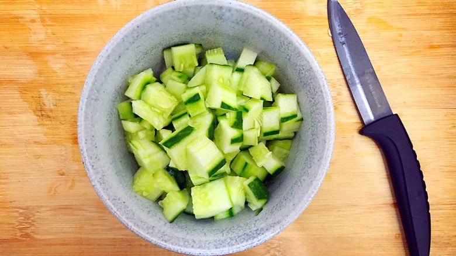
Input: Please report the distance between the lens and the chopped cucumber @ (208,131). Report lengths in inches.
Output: 14.6 inches
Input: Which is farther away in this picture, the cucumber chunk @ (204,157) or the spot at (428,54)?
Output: the spot at (428,54)
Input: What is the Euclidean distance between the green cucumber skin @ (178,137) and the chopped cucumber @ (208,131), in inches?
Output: 0.8 inches
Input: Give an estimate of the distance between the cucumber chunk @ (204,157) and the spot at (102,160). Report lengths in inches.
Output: 2.6 inches
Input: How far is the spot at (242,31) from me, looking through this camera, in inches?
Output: 15.3 inches
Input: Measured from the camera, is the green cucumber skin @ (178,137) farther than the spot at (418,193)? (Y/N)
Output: N
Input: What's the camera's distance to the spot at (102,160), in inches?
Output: 14.3 inches
